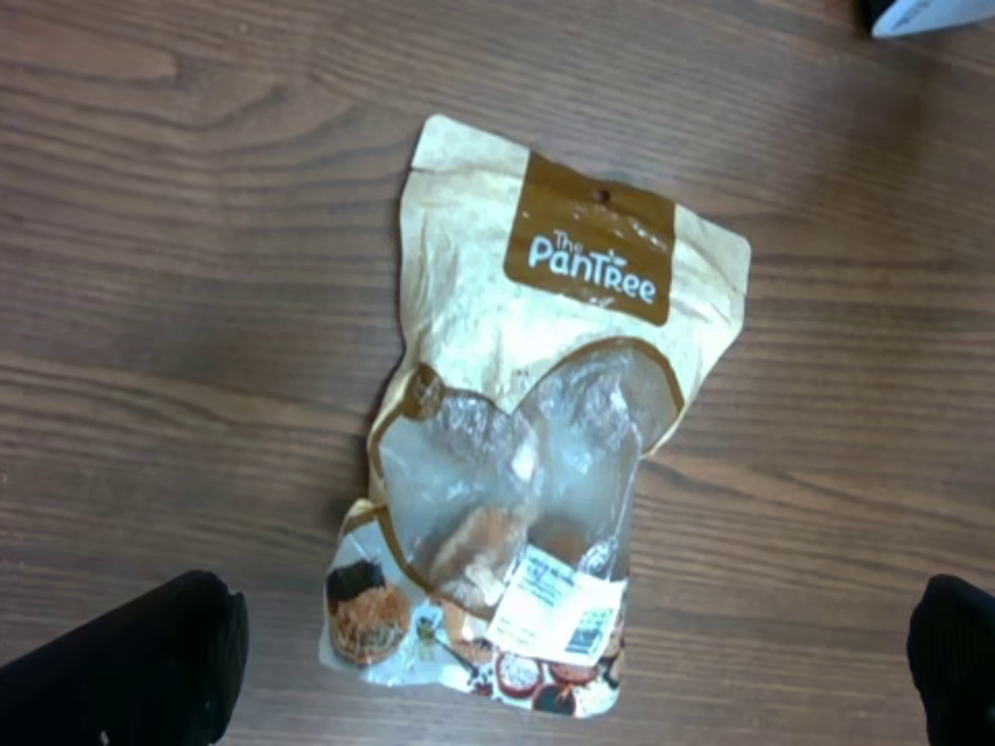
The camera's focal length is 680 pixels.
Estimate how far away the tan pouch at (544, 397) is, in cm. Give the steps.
True span ≈ 21.4 cm
Edges: (485, 696), (588, 179)
Span in pixels = √((588 - 485)² + (696 - 179)²) = 527 px
Depth = focal length × true span / span in pixels = 680 × 21.4 / 527 = 27.6 cm
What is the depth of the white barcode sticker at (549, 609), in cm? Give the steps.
True span ≈ 4.5 cm
Edges: (504, 592), (608, 633)
Span in pixels = √((608 - 504)² + (633 - 592)²) = 112 px
Depth = focal length × true span / span in pixels = 680 × 4.5 / 112 = 27.3 cm
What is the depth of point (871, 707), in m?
0.342
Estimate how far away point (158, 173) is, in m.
0.258
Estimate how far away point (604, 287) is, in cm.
26.5
